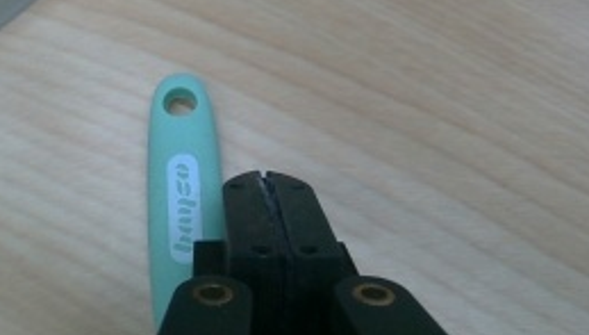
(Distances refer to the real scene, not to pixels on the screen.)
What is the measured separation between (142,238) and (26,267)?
0.03 meters

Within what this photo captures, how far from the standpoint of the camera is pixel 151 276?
0.340ft

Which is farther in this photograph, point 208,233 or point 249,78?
point 249,78

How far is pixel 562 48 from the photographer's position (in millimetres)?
140

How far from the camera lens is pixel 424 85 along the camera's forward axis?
13.1cm

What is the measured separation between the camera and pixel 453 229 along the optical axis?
0.12 metres

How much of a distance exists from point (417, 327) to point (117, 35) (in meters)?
0.10

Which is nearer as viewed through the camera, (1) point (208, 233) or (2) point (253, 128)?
(1) point (208, 233)

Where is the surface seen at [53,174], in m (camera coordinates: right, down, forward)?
(-0.058, 0.002, 0.111)

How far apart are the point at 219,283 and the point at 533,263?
80 millimetres

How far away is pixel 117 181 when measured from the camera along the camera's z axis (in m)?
0.11

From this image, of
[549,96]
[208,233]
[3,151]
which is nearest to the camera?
[208,233]

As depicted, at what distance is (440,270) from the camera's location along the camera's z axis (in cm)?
11.6

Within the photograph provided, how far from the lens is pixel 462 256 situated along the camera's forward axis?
0.386 feet

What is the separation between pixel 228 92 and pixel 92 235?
0.05m

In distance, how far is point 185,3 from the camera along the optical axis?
0.13 m

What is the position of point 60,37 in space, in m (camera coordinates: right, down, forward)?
(-0.061, -0.034, 0.123)

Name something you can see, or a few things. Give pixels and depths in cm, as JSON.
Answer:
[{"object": "mint-green handle", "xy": [180, 206], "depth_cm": 9.3}]
